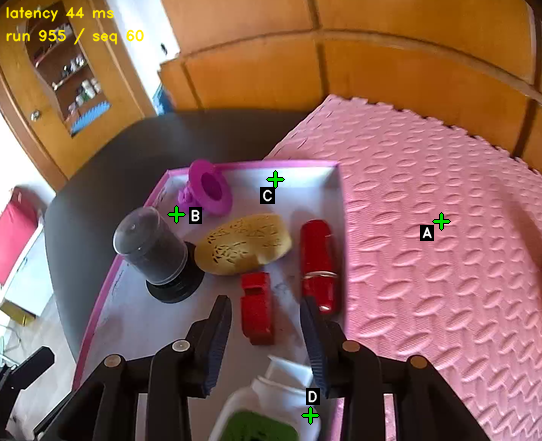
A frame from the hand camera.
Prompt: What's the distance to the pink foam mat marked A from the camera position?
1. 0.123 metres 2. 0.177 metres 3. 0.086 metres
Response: 2

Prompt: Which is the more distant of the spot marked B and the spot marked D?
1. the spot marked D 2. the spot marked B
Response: 2

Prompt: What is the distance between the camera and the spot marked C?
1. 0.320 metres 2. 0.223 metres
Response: 2

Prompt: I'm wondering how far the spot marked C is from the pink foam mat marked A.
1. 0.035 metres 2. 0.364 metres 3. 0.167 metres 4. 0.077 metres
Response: 3

